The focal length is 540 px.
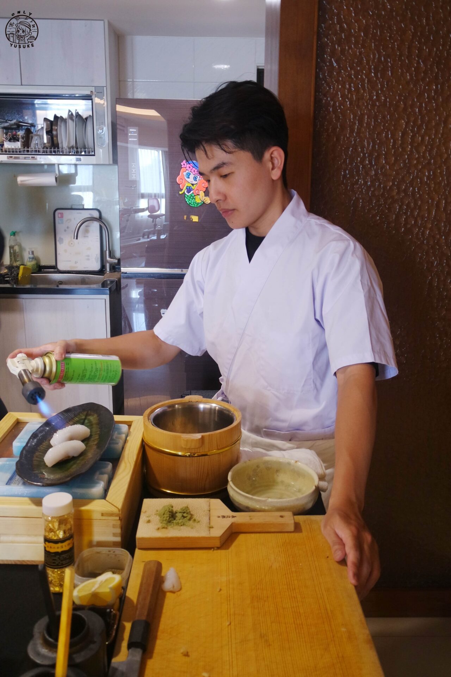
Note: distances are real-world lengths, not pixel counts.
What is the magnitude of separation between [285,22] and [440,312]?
95cm

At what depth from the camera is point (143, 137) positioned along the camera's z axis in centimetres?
286

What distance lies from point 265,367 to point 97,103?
2.42 meters

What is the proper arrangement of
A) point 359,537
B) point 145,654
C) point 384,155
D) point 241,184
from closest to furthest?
1. point 145,654
2. point 359,537
3. point 241,184
4. point 384,155

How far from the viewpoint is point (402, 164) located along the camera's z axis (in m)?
1.57

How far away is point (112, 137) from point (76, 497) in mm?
2935

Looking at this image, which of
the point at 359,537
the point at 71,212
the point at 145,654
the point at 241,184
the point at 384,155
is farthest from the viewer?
the point at 71,212

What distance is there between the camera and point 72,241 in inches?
139

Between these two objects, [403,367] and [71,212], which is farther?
[71,212]

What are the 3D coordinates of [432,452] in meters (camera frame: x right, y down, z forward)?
(0.67, 0.37, 1.75)

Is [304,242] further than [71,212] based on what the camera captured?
No

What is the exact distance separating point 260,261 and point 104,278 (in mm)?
2215

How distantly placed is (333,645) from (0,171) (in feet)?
11.7

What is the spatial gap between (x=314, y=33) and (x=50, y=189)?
8.17 ft

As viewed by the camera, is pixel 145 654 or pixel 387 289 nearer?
pixel 145 654

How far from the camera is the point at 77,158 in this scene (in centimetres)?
314

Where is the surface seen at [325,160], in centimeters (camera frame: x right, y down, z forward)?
(29, -52, 158)

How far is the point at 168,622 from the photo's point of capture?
2.17ft

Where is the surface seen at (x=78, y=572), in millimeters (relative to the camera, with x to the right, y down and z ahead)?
(-203, 321, 741)

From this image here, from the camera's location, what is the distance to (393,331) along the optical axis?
167 cm

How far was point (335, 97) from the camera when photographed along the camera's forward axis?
1.54m

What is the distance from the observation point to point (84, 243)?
3535 millimetres

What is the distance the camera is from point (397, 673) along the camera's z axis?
164 cm
